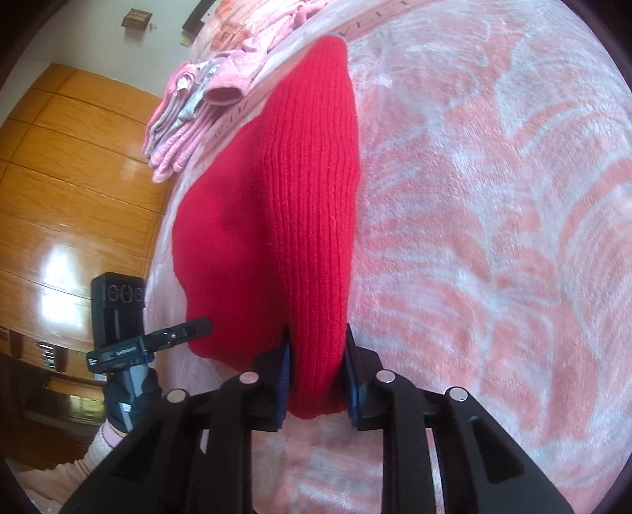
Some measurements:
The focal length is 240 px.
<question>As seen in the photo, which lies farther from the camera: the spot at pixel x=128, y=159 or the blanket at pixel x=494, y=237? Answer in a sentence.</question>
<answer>The spot at pixel x=128, y=159 sits farther back.</answer>
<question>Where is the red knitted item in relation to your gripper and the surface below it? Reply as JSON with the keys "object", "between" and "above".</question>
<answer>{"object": "red knitted item", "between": "gripper jaws", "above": "pink and white patterned bedding"}</answer>
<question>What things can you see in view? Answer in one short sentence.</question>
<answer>I can see a red knitted item, pink and white bedding, a stack of folded cloths, wooden cabinets, a gloved hand and a black gripper.</answer>
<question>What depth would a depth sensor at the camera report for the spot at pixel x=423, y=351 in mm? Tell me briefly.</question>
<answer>Roughly 111 mm.</answer>
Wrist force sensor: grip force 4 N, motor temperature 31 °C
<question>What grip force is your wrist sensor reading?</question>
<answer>4 N</answer>
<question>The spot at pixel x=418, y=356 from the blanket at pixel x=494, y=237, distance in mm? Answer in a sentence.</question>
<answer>It comes to 73 mm.</answer>
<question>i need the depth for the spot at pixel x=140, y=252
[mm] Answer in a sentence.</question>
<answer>I'd say 1505 mm.</answer>
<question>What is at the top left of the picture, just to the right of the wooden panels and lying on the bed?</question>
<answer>A stack of folded pink and grey cloths</answer>
